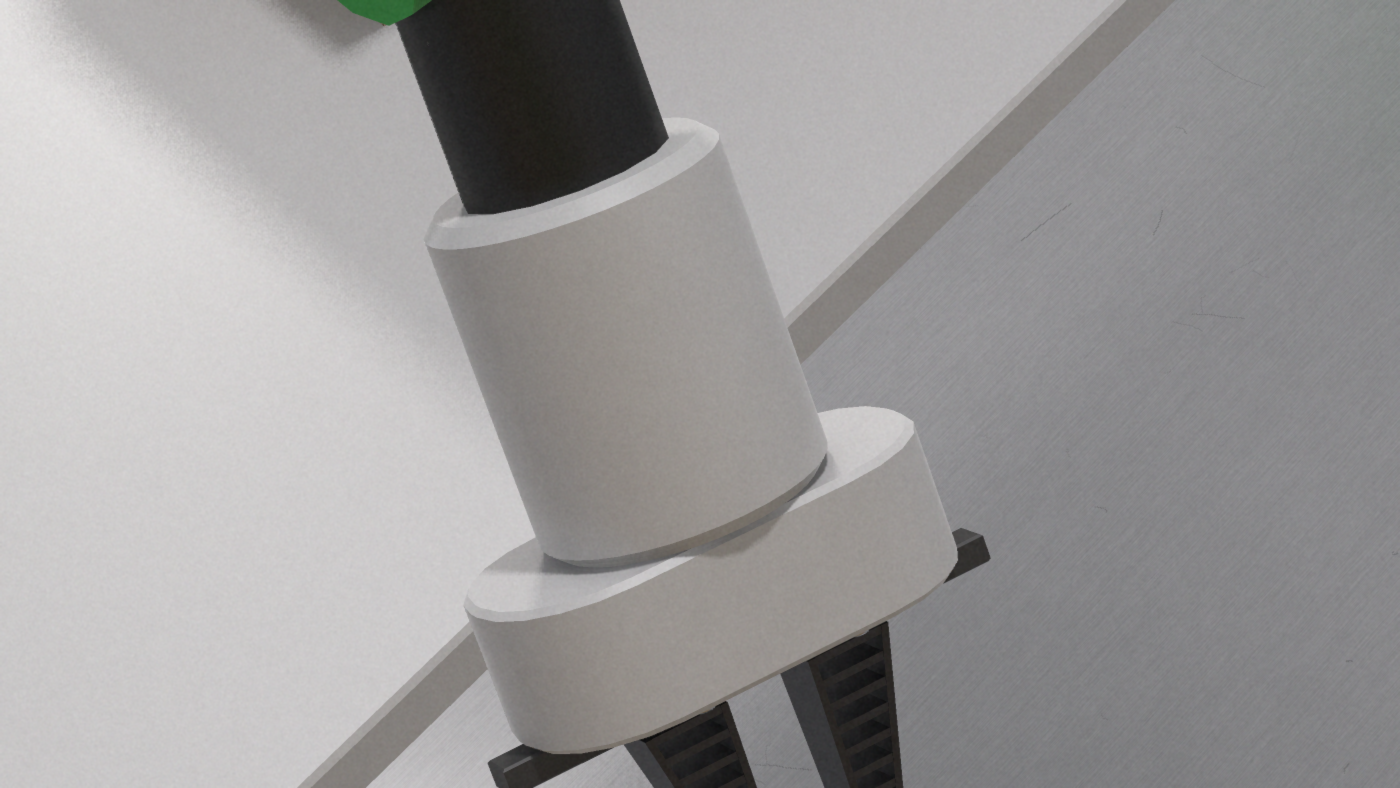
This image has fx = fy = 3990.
Question: what is distance of the spot at <442, 167> to the camera
Answer: Looks like 1.21 m.

Question: Please tell me whether the spot at <13, 723> or the spot at <554, 460> is farther from the camera.
Answer: The spot at <13, 723>, by depth.

Question: What distance separates the spot at <1043, 628> from the camera?
Answer: That's 2.11 m.

Question: Need depth of the spot at <519, 531> from the camera.
Answer: Around 1.14 m.

Question: What's the camera's distance to the spot at <941, 185>?
Answer: Roughly 1.21 m.

